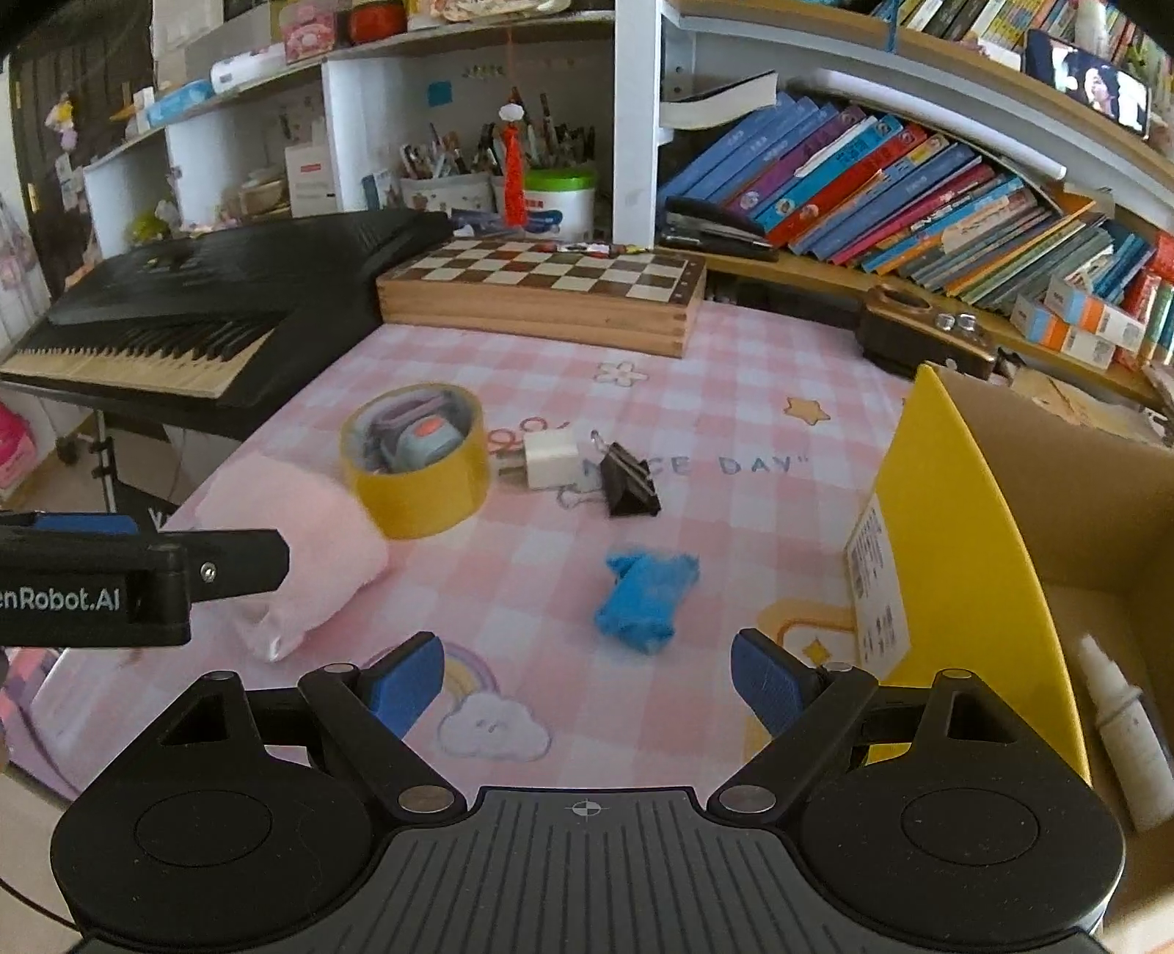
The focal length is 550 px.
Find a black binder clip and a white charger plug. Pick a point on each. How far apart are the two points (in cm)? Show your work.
Black binder clip: at (628, 481), depth: about 28.7 cm
White charger plug: at (551, 458), depth: about 29.1 cm
Difference across the image: about 4.3 cm
Depth difference = 29.1 - 28.7 = 0.4 cm
Straight-line distance = sqrt(difference across the image^2 + depth difference^2) = sqrt(4.3^2 + 0.4^2) = 4.3 cm
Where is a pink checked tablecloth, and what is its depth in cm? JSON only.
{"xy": [734, 410], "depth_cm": 36.9}
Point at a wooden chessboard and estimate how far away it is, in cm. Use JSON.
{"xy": [543, 282], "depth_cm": 42.2}
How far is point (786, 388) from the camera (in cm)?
39.5
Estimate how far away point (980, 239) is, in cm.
44.2
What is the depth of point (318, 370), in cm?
41.6
